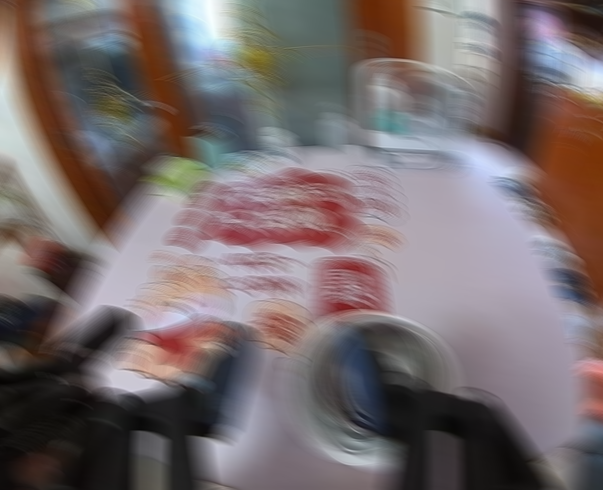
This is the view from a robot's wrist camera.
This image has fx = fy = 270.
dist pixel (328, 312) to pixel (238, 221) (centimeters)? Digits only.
32.3
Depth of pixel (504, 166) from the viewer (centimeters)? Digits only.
197.8
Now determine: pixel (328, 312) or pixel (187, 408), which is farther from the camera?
pixel (328, 312)
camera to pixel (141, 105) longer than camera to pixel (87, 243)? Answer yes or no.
no
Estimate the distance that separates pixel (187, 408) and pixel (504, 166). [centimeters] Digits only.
294.2
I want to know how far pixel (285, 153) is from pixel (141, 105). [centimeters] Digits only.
63.0
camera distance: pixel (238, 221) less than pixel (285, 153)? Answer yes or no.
yes
